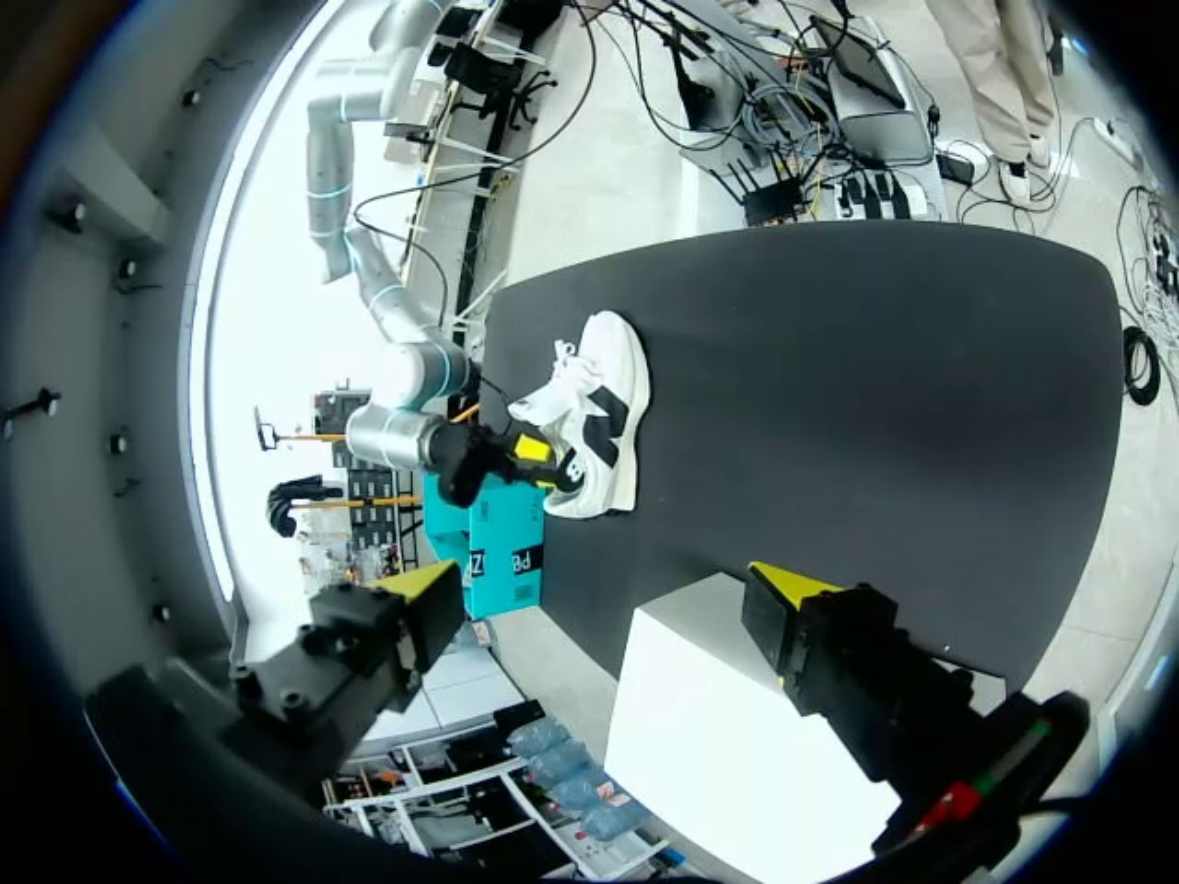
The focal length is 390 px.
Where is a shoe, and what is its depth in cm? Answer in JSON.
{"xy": [595, 396], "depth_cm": 49.9}
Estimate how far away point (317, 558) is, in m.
2.774
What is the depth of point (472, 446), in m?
0.503
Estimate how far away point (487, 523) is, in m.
0.668
